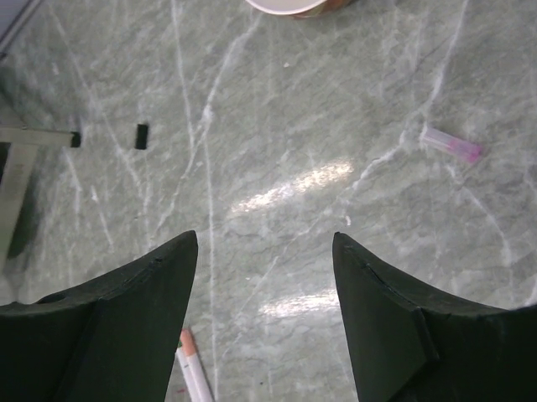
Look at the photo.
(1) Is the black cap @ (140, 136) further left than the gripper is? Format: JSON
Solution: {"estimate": true}
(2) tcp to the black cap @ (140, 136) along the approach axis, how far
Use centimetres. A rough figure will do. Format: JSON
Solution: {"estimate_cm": 23}
